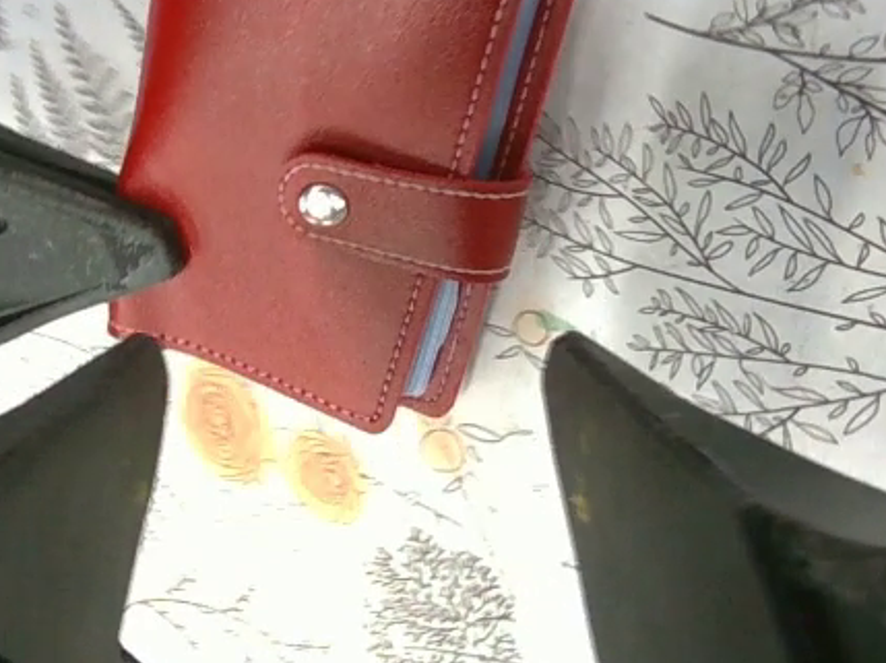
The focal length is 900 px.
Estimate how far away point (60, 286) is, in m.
0.19
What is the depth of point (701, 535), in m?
0.08
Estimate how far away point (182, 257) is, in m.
0.19
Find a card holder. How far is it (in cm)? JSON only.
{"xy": [354, 27], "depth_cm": 16.2}
